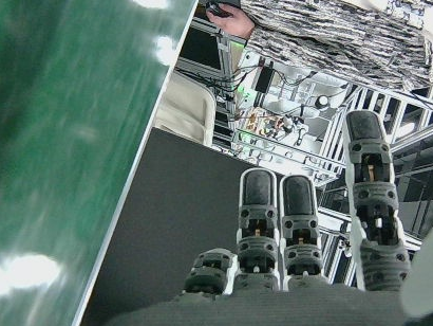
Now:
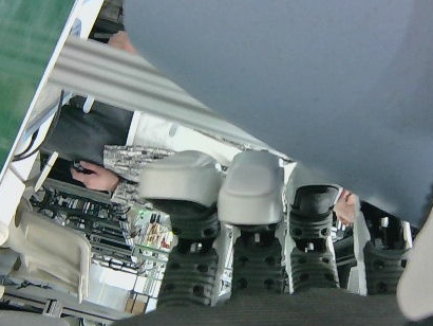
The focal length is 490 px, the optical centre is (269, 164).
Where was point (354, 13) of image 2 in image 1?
out of view
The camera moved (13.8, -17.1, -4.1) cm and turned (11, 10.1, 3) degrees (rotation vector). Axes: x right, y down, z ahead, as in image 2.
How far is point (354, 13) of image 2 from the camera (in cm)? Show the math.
In image 1: out of view, so can't triangulate
Estimated depth ~ 12.8 cm
